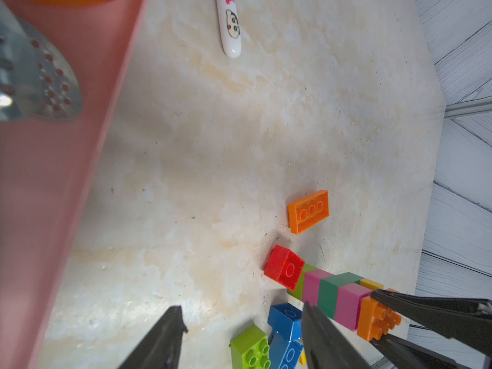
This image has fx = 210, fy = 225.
Q1. Measure how far the white spoon handle at x=231, y=44 is from the gripper's fingertips. Answer in cm. Return JSON.
A1. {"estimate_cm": 17.1}

